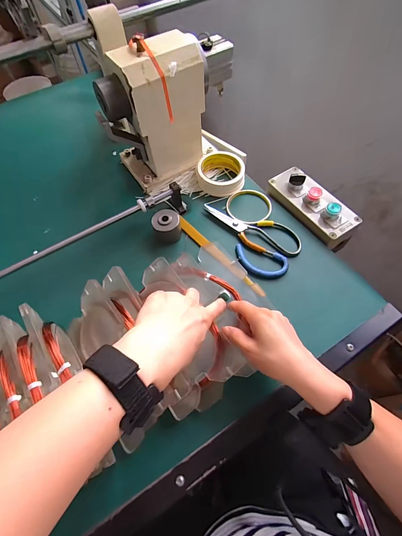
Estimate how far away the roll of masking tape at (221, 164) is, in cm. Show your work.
Edge pixels: (196, 173), (245, 173)
Physical size ≈ 9.9 cm
Apparent size = 245 − 196 = 49 px
Focal length ≈ 270 px
Distance = focal length × physical size ÷ apparent size = 270 × 9.9 ÷ 49 = 54.6 cm
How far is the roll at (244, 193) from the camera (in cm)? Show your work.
Edge pixels: (225, 206), (272, 206)
Physical size ≈ 8.9 cm
Apparent size = 272 − 225 = 47 px
Distance = focal length × physical size ÷ apparent size = 270 × 8.9 ÷ 47 = 51.1 cm
